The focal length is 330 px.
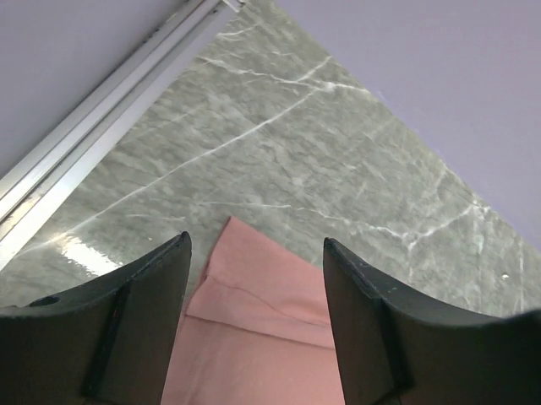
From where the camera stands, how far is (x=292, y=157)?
34.6cm

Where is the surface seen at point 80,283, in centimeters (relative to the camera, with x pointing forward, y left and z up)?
(23.2, 13.3, -5.6)

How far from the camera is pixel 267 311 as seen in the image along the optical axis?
0.283 metres

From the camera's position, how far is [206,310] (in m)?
0.260

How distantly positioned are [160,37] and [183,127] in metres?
0.101

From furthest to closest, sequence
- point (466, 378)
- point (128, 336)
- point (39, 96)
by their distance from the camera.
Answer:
1. point (39, 96)
2. point (128, 336)
3. point (466, 378)

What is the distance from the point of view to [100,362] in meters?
0.072

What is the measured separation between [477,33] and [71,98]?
385 millimetres

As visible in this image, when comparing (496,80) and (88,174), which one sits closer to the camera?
(88,174)

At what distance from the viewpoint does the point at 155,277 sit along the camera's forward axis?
0.105 metres

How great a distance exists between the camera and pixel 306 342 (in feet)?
0.975

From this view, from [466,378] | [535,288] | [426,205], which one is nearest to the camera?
[466,378]

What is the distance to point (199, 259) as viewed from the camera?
27.5 cm

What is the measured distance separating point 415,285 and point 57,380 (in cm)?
39.0

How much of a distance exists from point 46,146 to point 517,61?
1.457 ft

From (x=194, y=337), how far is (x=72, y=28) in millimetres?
236

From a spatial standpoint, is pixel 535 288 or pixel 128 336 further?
pixel 535 288

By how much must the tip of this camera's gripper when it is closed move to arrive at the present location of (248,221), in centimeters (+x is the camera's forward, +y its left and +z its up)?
(15.5, 1.4, 0.2)

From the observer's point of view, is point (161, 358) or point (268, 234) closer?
point (161, 358)

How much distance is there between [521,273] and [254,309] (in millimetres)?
449

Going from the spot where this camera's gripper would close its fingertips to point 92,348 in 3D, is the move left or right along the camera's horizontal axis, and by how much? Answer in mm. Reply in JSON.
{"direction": "left", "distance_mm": 31}

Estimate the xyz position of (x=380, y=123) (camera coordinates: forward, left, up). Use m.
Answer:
(0.427, -0.144, 0.105)

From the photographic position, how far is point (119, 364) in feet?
0.266

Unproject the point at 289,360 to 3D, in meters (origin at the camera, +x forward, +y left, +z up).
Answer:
(0.287, -0.018, -0.136)

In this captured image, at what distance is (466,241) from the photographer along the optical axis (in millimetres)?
450

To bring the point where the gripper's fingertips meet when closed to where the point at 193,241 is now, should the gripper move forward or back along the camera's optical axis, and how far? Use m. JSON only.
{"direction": "forward", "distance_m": 0.127}

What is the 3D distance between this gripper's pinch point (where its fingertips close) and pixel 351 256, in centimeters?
4.7
